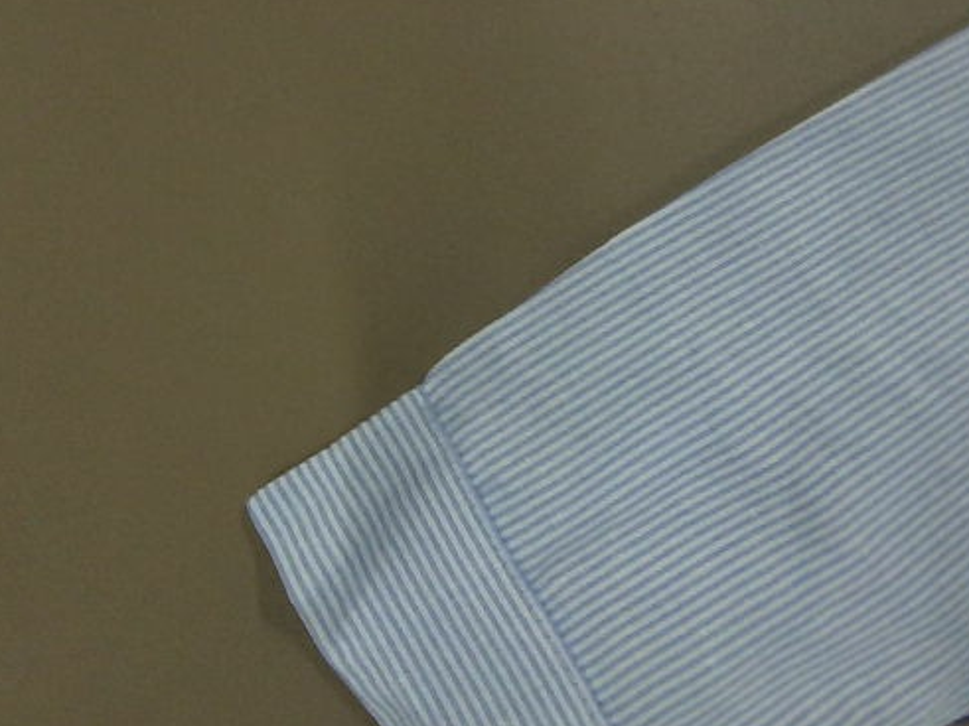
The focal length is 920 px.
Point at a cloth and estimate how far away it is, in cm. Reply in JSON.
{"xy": [729, 494], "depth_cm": 19.7}
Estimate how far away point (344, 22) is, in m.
0.20
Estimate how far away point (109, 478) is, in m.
0.19
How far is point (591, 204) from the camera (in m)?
0.21
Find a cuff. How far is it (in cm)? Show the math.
Pixel: (403, 586)
Opposite edges: (332, 665), (510, 567)
Span in the image = sqrt((510 - 332)^2 + (665 - 567)^2) = 203 px
Actual span: about 4.2 cm
Depth = focal length * actual span / span in the image = 920 * 4.2 / 203 = 19.0 cm
